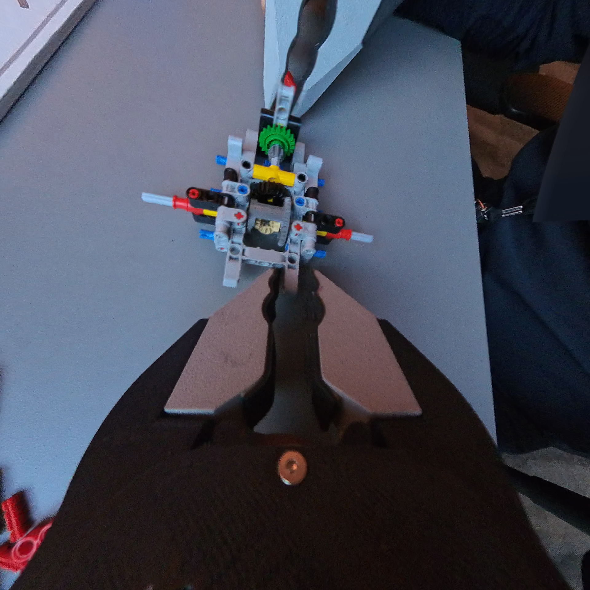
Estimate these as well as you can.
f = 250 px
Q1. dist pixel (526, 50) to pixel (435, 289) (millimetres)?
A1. Somewhere around 334 mm.

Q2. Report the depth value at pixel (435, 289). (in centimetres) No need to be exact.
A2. Estimated at 19 cm.

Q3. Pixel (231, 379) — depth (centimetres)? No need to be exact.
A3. I'd say 7 cm.

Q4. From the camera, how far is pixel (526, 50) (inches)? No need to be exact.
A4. Depth: 11 in.

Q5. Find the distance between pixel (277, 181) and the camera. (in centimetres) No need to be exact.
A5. I'd say 14 cm.

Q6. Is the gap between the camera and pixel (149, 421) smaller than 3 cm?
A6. nope

